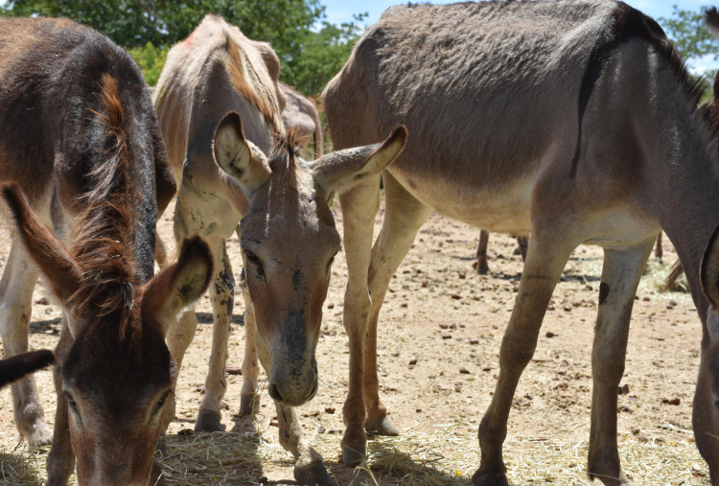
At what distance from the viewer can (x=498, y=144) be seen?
4.54 metres

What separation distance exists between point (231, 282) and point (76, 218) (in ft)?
6.87

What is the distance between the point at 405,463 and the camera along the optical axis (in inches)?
182

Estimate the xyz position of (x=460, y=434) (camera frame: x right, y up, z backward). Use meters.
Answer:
(0.74, -1.41, -5.14)

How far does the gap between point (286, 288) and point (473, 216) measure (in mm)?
1926

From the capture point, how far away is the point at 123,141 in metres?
3.56

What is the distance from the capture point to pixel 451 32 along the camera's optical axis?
5207mm

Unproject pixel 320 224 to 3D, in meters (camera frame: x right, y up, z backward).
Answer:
(-0.20, 0.09, -3.57)

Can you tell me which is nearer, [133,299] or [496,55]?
[133,299]

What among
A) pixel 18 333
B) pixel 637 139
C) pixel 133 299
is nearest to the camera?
pixel 133 299

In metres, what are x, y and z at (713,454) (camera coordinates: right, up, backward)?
(1.70, -1.02, -3.38)

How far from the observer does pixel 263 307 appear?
351 centimetres

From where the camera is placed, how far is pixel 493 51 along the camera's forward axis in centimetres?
478

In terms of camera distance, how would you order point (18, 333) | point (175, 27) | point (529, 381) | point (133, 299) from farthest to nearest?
point (175, 27), point (529, 381), point (18, 333), point (133, 299)

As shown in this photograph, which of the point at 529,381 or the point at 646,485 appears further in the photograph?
the point at 529,381

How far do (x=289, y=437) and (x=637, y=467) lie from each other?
229cm

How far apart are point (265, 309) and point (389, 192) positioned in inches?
96.7

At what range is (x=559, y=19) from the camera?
465cm

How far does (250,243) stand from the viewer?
3.49 metres

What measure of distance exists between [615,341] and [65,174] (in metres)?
3.36

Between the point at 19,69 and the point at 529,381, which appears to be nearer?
the point at 19,69

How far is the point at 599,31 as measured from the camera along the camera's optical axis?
427 centimetres

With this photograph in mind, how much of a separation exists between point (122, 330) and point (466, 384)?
3.98m
